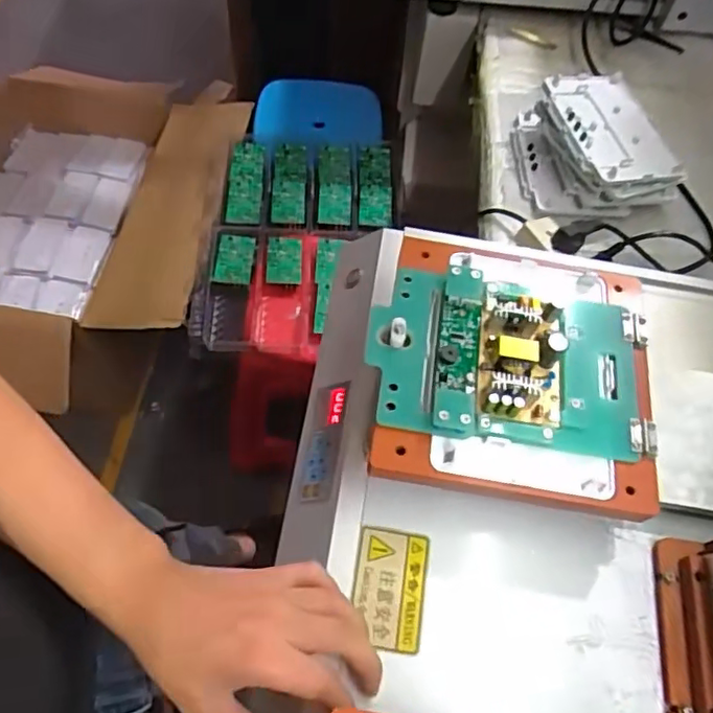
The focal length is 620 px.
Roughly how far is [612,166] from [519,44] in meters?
0.356

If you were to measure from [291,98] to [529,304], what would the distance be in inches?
42.66

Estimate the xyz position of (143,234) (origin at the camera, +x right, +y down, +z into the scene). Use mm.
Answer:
(-458, -262, 1332)

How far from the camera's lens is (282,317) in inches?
42.26

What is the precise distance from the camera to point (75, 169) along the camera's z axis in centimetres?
145.5

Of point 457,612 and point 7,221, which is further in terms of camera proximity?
point 7,221

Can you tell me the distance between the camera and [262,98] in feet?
4.346

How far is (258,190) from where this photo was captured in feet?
3.914

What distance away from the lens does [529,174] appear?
84.9cm

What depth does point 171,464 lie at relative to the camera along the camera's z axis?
68.73 inches

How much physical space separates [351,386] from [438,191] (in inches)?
32.99

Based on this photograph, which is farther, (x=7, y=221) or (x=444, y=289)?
(x=7, y=221)

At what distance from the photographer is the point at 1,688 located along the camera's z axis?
0.295 m

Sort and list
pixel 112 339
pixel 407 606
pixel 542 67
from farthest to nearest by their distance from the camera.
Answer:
pixel 112 339, pixel 542 67, pixel 407 606

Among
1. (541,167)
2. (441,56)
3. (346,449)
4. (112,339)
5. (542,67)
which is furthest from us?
(112,339)

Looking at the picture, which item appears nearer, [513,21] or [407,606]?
[407,606]

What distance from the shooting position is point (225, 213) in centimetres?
116.0

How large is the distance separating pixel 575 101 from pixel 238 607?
29.03 inches

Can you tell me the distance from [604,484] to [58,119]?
1528 mm

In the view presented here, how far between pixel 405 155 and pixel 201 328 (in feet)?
1.999

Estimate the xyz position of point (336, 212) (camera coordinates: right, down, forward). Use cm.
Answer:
(-3.8, -27.1, 116.8)

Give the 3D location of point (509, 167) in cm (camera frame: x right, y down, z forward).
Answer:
(21.4, -26.4, 86.5)

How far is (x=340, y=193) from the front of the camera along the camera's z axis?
3.919ft
